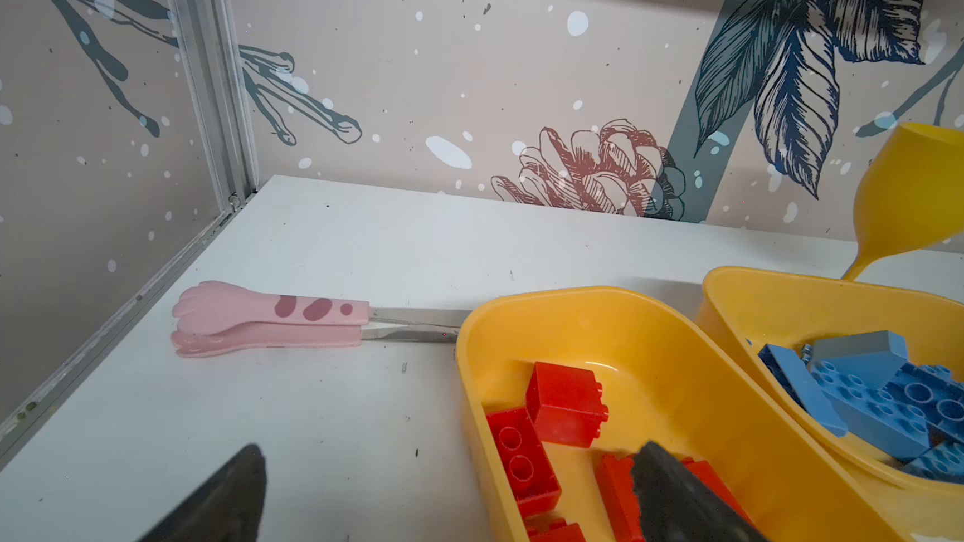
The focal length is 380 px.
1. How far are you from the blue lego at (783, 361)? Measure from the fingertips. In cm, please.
~30.0 centimetres
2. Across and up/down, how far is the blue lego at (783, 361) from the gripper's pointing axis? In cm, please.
24.4 centimetres right, 10.3 centimetres down
